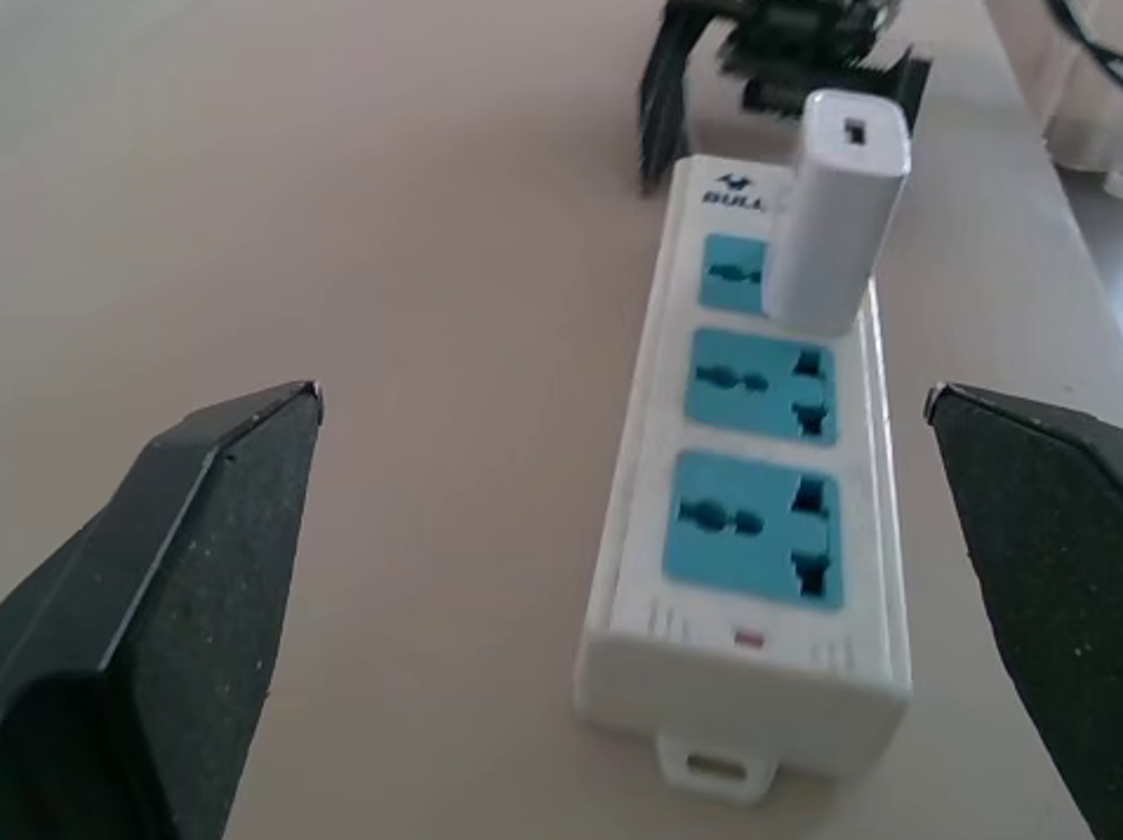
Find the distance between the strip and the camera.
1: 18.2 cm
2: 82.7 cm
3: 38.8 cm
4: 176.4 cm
1

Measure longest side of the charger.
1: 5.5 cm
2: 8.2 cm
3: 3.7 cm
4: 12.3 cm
1

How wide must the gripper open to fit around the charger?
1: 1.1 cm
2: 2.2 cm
2

